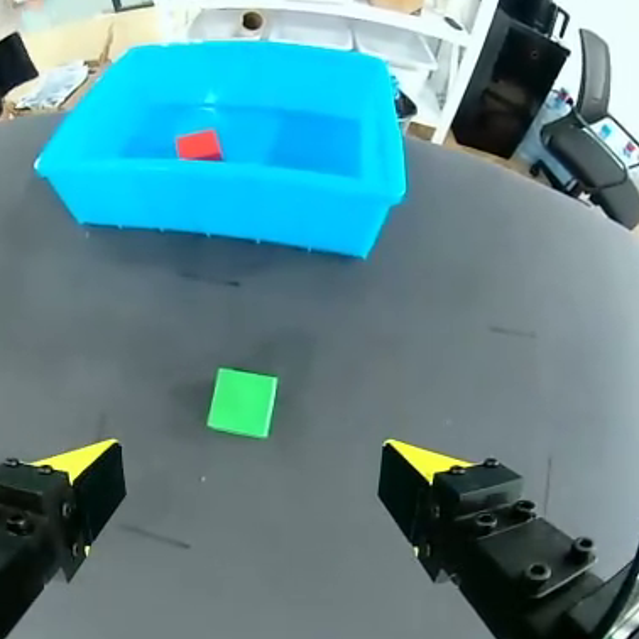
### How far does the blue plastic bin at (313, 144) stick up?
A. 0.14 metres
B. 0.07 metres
B

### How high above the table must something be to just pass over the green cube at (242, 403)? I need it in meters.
0.03 metres

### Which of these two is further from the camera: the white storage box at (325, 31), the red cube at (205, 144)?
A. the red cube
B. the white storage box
B

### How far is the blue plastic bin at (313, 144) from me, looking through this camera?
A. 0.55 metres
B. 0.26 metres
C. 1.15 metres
B

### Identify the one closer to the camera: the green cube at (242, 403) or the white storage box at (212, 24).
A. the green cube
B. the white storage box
A

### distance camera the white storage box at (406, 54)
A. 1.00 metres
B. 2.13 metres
A

